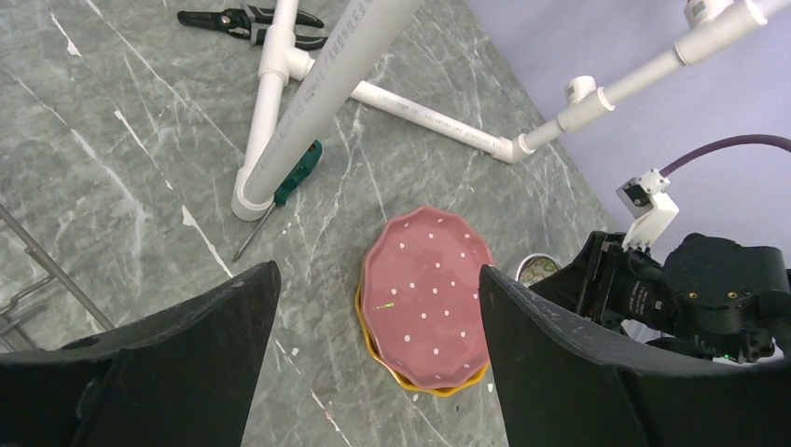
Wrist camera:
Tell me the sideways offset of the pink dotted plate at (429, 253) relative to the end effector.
Lining my fingers up with the pink dotted plate takes a sideways move of 44 millimetres to the right.
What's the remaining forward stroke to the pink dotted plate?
Projected onto the approach axis, the distance from the fingertips to the pink dotted plate comes to 186 millimetres.
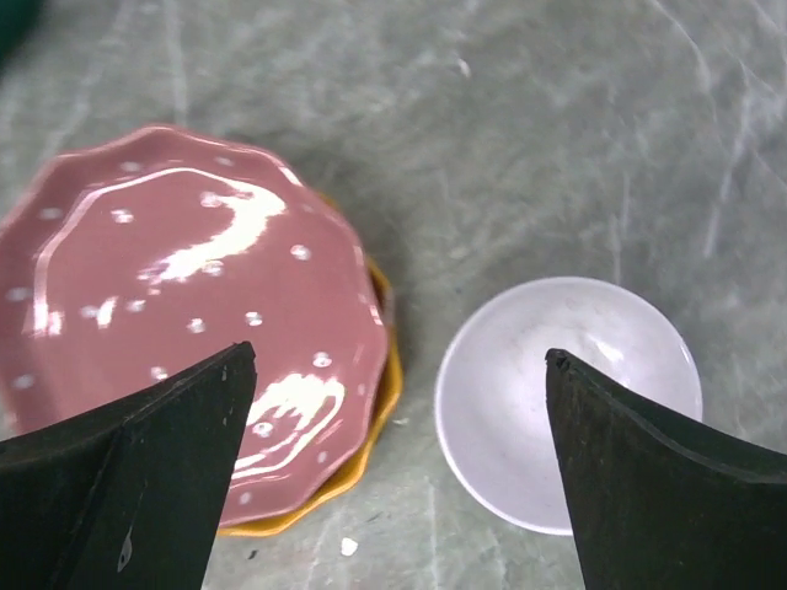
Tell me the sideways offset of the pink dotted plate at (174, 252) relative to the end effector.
Lining my fingers up with the pink dotted plate at (174, 252) takes a sideways move of 112 millimetres to the left.
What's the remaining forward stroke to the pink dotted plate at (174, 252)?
Projected onto the approach axis, the distance from the fingertips to the pink dotted plate at (174, 252) comes to 98 millimetres.
